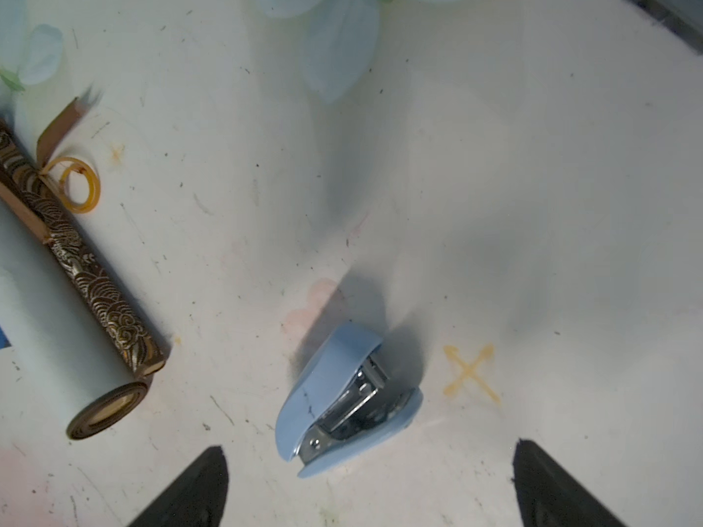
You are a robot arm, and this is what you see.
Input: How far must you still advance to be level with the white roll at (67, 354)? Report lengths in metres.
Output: 0.071 metres
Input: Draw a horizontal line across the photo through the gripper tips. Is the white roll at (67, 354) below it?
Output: nope
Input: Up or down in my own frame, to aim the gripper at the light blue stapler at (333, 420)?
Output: down
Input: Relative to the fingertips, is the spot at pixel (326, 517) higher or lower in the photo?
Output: lower
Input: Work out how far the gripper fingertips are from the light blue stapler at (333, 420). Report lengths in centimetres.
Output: 4.0 centimetres
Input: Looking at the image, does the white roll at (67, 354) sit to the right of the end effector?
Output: nope
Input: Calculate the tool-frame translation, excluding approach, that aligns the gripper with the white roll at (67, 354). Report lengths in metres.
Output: 0.149 metres left, 0.023 metres down
